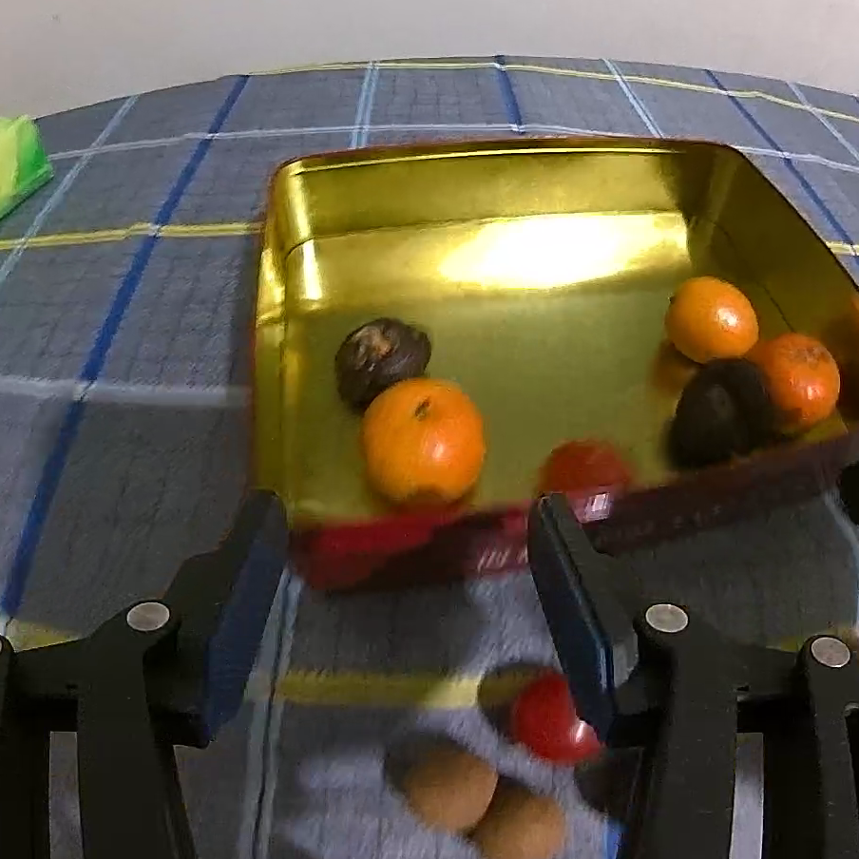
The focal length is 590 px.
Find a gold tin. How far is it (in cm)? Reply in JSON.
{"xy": [496, 193], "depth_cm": 27.6}
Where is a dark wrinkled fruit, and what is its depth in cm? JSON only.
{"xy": [381, 358], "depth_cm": 20.8}
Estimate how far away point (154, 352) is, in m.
0.24
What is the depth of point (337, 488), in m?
0.20
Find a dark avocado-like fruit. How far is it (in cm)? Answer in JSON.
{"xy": [719, 411], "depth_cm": 18.5}
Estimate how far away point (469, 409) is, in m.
0.18
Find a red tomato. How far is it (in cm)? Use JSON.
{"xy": [583, 468], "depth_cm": 17.2}
